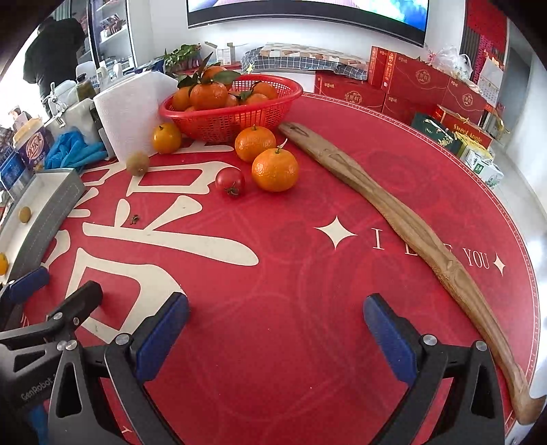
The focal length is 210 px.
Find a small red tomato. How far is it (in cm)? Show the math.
Pixel: (230, 179)
Opposite edges: (225, 193), (237, 168)
Size in the image = √((237 - 225)² + (193 - 168)²) = 28 px
Real size ≈ 2.1 cm
Depth = focal length · real size / size in the image = 210 · 2.1 / 28 = 15.8 cm
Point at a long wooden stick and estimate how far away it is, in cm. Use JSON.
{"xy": [409, 226], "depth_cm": 13.6}
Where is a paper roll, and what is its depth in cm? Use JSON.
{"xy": [128, 107], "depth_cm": 15.1}
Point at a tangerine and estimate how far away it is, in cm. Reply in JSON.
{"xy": [253, 139], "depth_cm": 16.8}
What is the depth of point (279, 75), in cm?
112.6
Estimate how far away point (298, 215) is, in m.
0.152
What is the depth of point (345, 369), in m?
0.091
